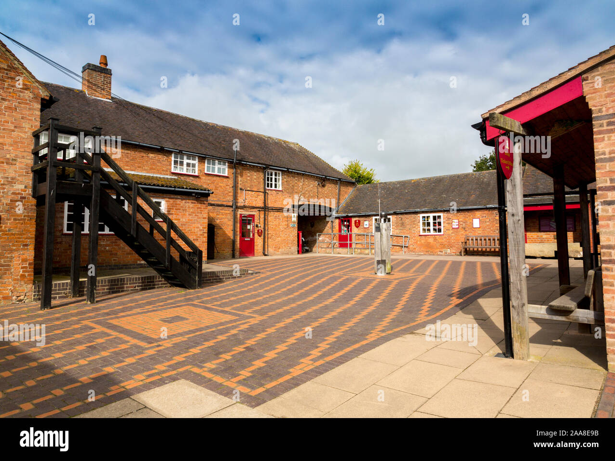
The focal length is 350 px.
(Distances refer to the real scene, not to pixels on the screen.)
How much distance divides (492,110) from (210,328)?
533cm

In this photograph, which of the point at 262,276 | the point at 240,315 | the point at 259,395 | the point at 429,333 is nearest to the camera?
the point at 259,395

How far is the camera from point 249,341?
522cm

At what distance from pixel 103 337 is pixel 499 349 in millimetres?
5663

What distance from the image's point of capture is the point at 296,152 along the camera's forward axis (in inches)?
1063

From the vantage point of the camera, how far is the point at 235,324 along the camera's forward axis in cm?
615

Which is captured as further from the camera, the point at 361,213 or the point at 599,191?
the point at 361,213

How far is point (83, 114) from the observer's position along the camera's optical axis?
15.5 meters

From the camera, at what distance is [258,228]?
21.0 meters

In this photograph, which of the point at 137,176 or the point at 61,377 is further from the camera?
the point at 137,176

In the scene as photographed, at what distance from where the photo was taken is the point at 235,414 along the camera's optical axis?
3.06 m

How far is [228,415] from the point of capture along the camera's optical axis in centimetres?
305

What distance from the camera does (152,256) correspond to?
9.44m

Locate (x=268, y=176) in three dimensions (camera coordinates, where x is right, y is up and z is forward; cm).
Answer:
(-241, 335, 2192)

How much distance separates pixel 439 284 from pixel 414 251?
42.7ft

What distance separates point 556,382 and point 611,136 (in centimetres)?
267

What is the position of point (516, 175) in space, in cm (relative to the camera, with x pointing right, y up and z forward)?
(257, 67, 435)

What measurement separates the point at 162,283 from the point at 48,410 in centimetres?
715

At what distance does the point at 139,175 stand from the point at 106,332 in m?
10.4

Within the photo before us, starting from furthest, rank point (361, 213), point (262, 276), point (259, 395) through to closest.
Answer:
point (361, 213), point (262, 276), point (259, 395)

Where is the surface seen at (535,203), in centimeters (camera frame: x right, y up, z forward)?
(1193, 140, 1852)

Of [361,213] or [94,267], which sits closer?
[94,267]
